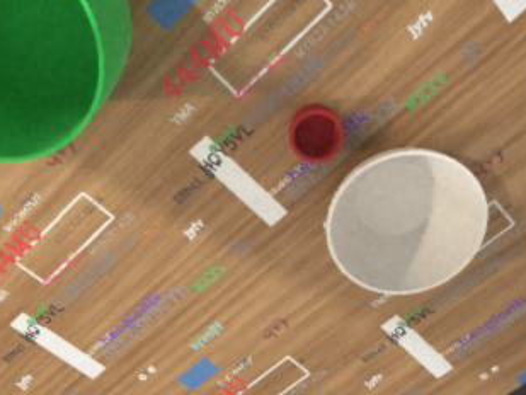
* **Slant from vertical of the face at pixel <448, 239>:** 30 degrees
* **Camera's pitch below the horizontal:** 65 degrees
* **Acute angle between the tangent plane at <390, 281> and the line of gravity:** 16 degrees
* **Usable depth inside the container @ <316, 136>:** 1.6 centimetres
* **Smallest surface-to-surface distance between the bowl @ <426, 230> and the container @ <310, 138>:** 1.5 centimetres
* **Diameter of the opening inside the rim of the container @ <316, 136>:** 2.9 centimetres
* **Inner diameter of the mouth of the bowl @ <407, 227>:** 9.7 centimetres
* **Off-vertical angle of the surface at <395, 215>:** 90 degrees
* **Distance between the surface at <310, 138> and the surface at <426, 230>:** 10.5 centimetres
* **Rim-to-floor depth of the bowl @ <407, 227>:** 4.0 centimetres
